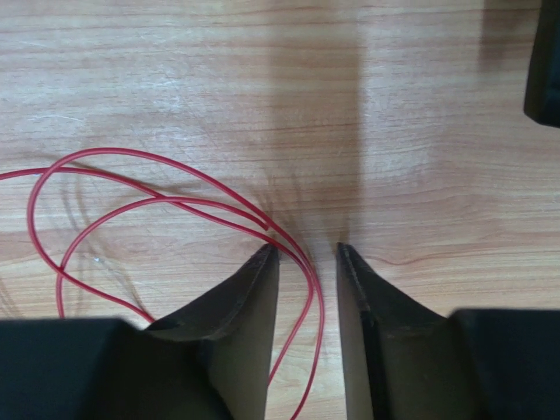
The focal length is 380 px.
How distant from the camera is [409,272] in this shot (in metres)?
0.156

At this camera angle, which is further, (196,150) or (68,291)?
(68,291)

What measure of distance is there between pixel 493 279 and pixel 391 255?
0.160 ft

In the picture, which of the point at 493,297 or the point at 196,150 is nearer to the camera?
the point at 196,150

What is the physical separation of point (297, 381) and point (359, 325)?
0.457ft

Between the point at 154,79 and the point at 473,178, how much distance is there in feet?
0.376

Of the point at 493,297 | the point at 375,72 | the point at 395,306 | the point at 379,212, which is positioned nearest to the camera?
the point at 395,306

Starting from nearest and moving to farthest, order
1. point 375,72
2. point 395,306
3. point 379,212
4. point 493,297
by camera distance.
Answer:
1. point 395,306
2. point 375,72
3. point 379,212
4. point 493,297

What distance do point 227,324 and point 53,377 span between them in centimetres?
4.2

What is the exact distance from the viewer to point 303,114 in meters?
0.124

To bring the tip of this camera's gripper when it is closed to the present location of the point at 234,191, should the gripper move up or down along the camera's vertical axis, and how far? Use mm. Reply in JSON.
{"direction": "up", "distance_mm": 23}

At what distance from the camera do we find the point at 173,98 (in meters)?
0.123

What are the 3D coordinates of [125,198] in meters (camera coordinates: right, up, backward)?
(-0.057, 0.004, -0.143)

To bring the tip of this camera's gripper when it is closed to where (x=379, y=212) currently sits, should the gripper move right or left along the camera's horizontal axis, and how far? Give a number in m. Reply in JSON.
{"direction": "right", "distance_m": 0.028}

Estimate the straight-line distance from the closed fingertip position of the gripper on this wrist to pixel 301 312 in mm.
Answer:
37

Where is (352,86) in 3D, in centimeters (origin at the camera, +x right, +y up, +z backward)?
(2.3, 3.9, -11.9)

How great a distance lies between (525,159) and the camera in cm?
12.8

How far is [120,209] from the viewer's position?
14.5cm

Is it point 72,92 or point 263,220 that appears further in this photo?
point 263,220

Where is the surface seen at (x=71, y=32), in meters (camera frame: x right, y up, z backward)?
(-0.061, 0.052, -0.115)

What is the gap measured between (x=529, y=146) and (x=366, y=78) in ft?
0.210

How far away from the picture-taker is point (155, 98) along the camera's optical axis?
0.123m

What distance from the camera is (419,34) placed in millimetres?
110

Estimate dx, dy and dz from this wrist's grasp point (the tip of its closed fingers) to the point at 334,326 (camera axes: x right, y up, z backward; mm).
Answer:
(16, -38, -26)

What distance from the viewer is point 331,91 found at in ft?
0.393

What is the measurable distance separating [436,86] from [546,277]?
0.103 meters

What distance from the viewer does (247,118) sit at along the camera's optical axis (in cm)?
12.5
